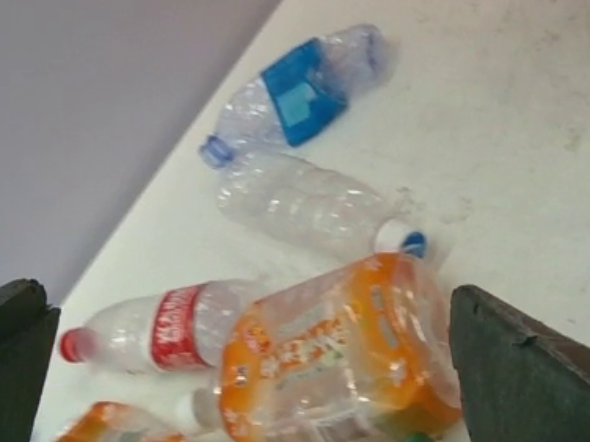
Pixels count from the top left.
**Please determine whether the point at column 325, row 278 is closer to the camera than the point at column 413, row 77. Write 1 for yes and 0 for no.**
1

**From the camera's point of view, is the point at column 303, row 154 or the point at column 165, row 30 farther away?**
the point at column 165, row 30

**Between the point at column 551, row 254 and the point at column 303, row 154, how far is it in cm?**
26.5 cm

